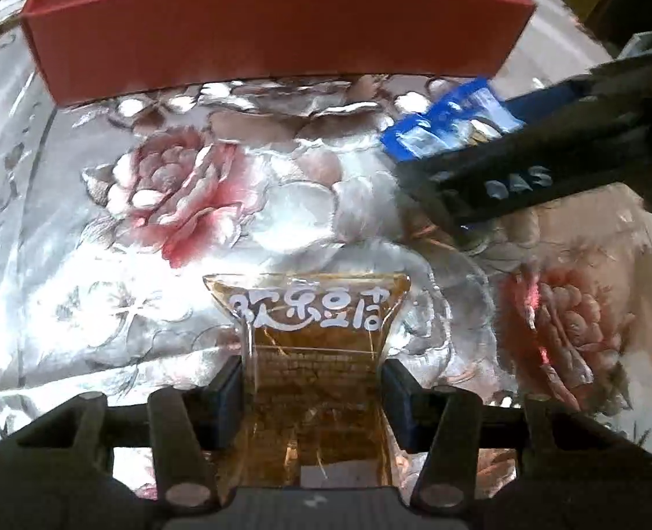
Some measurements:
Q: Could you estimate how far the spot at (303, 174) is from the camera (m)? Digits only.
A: 0.209
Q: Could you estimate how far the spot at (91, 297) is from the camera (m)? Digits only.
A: 0.168
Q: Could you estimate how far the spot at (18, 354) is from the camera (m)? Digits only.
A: 0.151
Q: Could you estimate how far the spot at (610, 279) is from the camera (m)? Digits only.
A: 0.222
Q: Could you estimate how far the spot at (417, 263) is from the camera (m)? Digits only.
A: 0.200
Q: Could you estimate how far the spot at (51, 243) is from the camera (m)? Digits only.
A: 0.172
